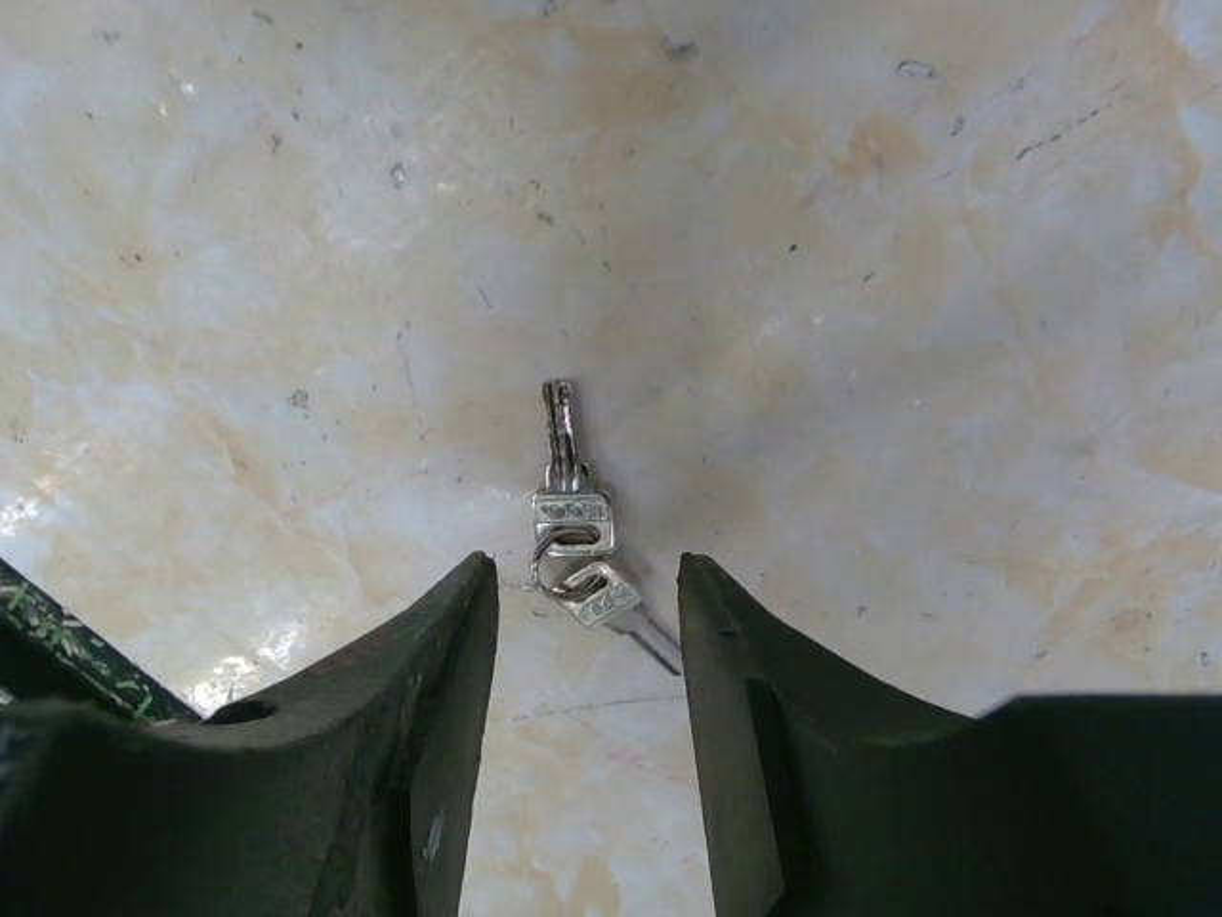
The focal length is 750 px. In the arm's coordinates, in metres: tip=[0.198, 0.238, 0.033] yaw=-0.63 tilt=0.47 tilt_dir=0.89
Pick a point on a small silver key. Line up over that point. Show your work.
Small silver key: pixel (613, 606)
Spot straight below the gripper: (590, 517)
Gap right in the picture ≈ 0.006 m
Gap up in the picture ≈ -0.023 m
Picture right, in the arm's axes = (cos(yaw), sin(yaw)) = (cos(-0.63), sin(-0.63)) = (0.808, -0.589)
Picture up, in the arm's axes = (-sin(yaw), cos(yaw)) = (0.589, 0.808)
Move = gap right × picture right + gap up × picture up = 0.006 × (0.808, -0.589) + (-0.023) × (0.589, 0.808) = (-0.009, -0.022) m
New position = tip + move = (0.198, 0.238) + (-0.009, -0.022) = (0.189, 0.216) m
Distance to move = √((-0.009)² + (-0.022)²) = 0.024 m
Lined up before the move (within 0.02 m)? 0.024 ≥ 0.02, so no
